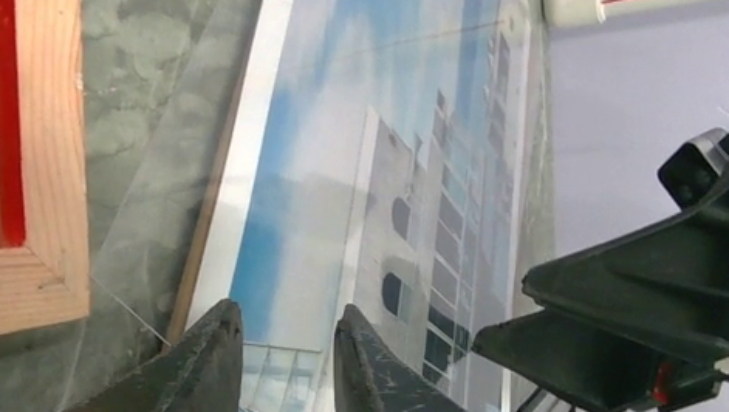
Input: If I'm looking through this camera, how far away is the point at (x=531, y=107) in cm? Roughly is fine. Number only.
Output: 55
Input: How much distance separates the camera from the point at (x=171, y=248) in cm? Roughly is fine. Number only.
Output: 18
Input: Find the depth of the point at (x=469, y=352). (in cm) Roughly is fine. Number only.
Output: 37
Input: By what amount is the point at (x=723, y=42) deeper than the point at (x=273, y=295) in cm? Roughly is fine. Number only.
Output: 40
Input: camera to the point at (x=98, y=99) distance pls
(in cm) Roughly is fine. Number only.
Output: 16
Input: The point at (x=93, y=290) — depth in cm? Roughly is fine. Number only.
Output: 16
